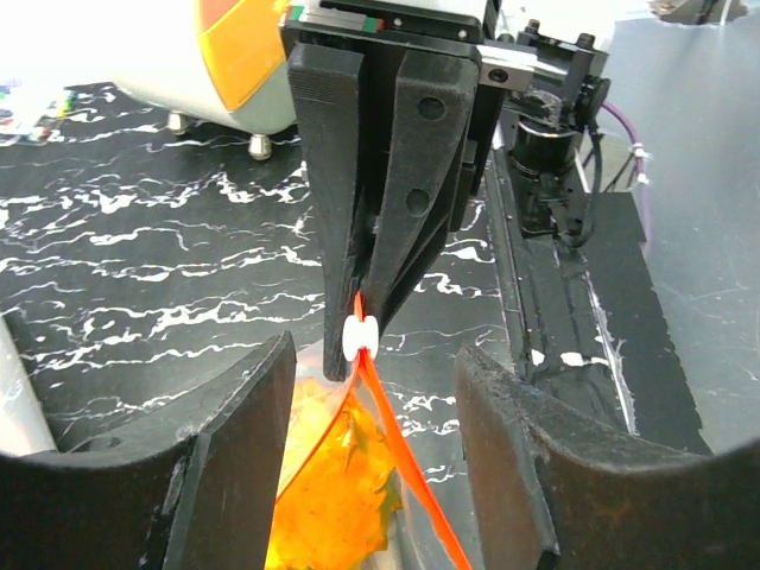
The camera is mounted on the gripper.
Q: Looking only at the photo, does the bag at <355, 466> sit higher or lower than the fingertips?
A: Lower
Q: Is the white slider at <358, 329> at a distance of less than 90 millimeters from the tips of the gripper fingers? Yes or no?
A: Yes
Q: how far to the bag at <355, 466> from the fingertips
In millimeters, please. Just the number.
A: 91
